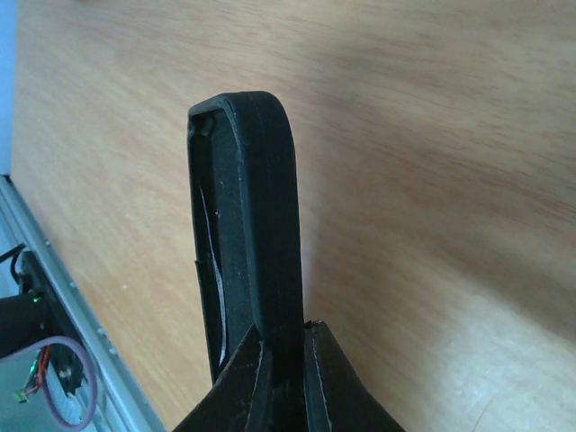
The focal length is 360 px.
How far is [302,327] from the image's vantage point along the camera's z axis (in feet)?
0.25

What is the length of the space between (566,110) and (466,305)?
0.214ft

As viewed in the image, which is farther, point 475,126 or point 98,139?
point 98,139

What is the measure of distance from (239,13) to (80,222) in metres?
0.27

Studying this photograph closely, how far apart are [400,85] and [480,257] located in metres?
0.07

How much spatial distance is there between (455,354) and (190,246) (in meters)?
0.16

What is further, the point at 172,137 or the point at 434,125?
the point at 172,137

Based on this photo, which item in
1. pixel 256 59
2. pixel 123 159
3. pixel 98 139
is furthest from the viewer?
pixel 98 139

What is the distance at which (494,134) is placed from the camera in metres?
0.11

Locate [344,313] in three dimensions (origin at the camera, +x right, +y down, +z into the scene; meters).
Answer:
(0.025, 0.042, 0.150)

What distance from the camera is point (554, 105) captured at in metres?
0.10

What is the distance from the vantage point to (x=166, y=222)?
240 mm

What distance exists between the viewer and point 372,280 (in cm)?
14.0

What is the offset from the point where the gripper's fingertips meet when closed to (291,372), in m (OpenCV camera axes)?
(0.001, 0.001, -0.018)

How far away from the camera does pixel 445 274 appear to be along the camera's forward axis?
122 mm

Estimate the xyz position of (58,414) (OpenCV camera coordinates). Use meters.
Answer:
(-0.236, 0.209, 0.364)

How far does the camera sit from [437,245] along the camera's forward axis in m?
0.12

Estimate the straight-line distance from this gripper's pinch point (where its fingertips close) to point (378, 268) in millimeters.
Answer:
57

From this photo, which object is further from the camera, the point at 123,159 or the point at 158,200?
the point at 123,159

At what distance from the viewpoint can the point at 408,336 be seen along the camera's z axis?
13.2cm

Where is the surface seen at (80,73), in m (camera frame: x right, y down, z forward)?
(-0.189, -0.129, 0.323)

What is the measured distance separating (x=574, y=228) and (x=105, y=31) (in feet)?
1.08

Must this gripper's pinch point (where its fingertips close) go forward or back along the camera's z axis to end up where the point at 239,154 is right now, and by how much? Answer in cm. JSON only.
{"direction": "back", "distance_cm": 2.6}

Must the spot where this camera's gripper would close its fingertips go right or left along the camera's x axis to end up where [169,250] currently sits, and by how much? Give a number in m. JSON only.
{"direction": "left", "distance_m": 0.079}

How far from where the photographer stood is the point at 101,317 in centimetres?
32.8

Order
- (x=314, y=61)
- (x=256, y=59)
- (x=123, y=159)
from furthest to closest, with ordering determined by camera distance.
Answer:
1. (x=123, y=159)
2. (x=256, y=59)
3. (x=314, y=61)
